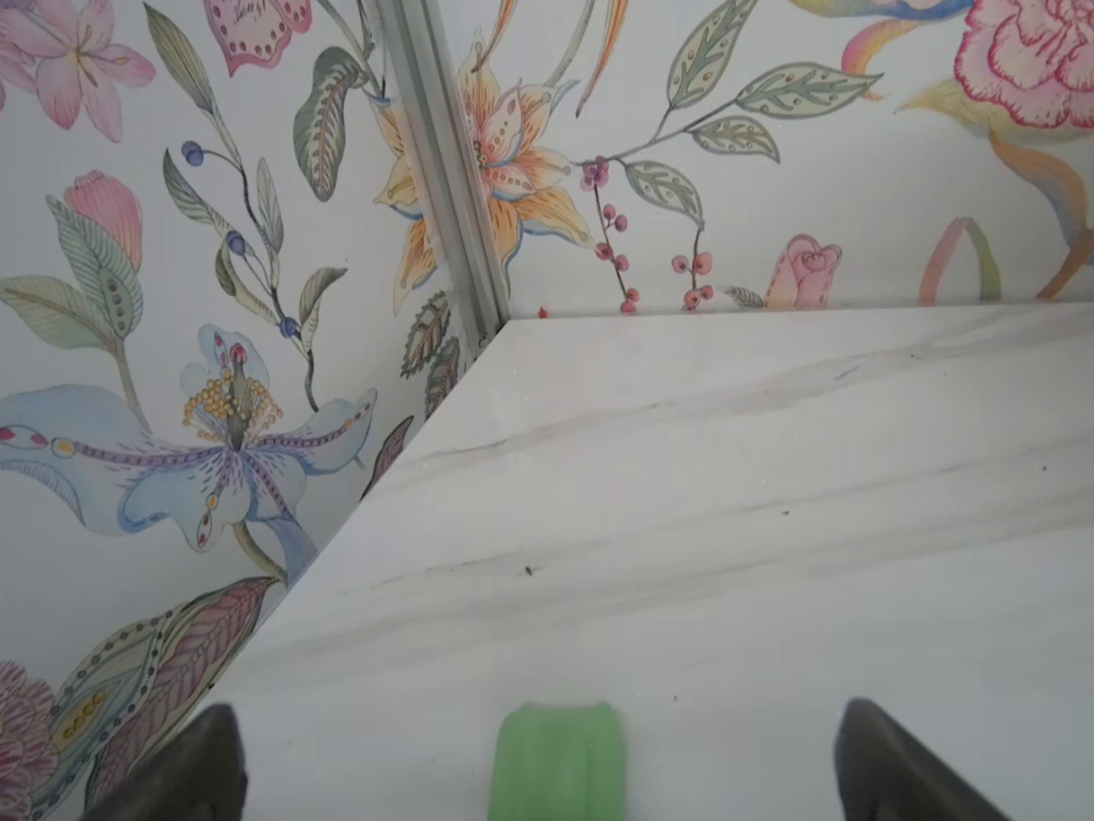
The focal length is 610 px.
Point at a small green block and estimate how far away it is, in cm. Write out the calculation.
Position in the image: (554, 797)
Opposite edges: (491, 787), (625, 795)
Size in pixels = sqrt((625 - 491)**2 + (795 - 787)**2) = 134 px
Actual size ~ 4.4 cm
Depth = focal length * actual size / size in pixels = 610 * 4.4 / 134 = 20.0 cm
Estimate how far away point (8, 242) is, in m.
0.253
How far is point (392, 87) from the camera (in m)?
0.476
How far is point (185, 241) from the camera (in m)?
0.325
